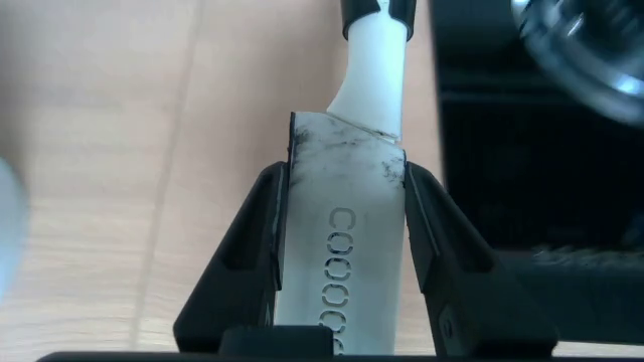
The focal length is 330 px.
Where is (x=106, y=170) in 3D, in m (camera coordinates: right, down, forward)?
(-0.163, -0.008, 0.247)

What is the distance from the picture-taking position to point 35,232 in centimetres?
23.1

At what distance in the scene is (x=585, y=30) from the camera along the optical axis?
0.25 meters

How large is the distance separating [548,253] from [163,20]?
36.5cm

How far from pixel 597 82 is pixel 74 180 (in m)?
0.40

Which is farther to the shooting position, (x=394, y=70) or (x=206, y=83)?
(x=206, y=83)

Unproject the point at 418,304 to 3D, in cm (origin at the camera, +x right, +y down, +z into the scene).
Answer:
(6.3, 7.9, 20.7)

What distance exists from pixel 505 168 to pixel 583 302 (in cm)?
9.6

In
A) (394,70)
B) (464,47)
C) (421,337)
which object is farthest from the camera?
(464,47)

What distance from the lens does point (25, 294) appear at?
21.6 centimetres

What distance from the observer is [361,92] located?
5.48 inches

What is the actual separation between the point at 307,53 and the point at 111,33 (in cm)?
18.3

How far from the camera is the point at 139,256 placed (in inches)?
8.81

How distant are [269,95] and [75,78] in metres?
0.17

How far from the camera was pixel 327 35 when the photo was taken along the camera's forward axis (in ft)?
0.93

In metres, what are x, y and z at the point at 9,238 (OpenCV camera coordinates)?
(-0.209, 0.039, 0.217)

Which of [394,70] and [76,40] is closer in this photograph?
[394,70]

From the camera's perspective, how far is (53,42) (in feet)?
0.96

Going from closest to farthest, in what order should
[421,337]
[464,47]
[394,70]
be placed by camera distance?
[394,70] → [421,337] → [464,47]

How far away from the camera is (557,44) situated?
9.97 inches

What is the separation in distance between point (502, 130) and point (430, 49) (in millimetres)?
89

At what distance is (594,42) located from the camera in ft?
0.80

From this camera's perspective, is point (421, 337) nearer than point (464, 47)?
Yes
